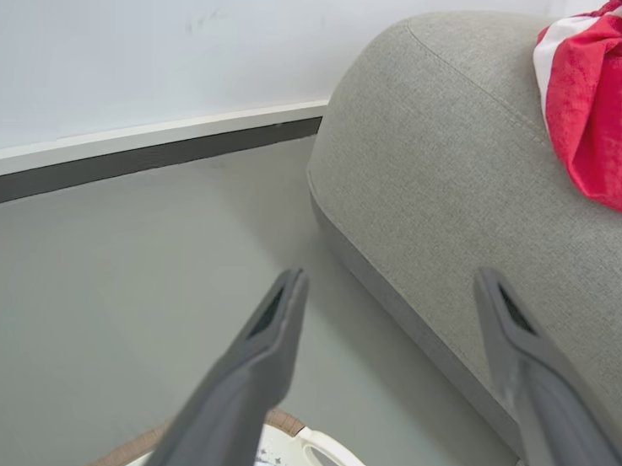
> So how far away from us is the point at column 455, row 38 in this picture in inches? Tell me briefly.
About 14.8 in.
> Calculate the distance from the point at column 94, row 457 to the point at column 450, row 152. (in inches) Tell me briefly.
Looks like 16.0 in.
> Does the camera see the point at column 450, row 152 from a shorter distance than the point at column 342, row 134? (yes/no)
Yes
